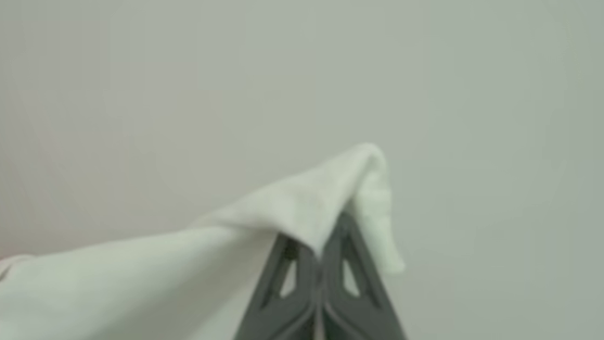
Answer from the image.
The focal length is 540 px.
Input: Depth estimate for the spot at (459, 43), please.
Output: 12.1 inches
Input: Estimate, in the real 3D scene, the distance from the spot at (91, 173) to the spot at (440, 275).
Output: 9.0 inches
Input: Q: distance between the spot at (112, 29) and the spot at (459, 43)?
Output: 7.9 inches
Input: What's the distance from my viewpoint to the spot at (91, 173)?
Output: 13.0 inches
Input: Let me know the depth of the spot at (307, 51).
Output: 12.3 inches
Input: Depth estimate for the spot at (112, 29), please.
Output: 12.4 inches
